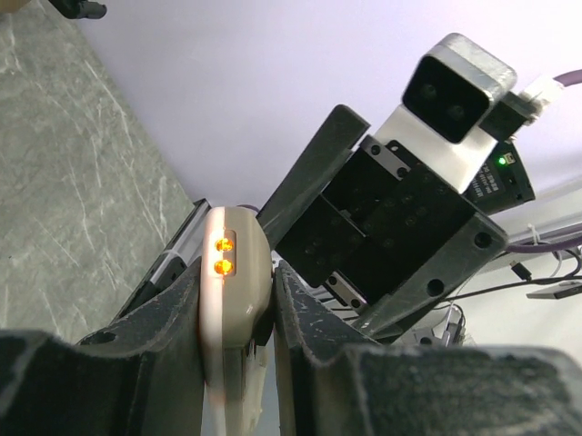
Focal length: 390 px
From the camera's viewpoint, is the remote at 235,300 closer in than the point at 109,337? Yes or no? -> No.
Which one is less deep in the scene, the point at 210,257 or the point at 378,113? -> The point at 210,257.
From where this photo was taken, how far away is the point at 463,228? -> 20.0 cm.
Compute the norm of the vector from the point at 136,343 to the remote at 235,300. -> 3.5 cm.
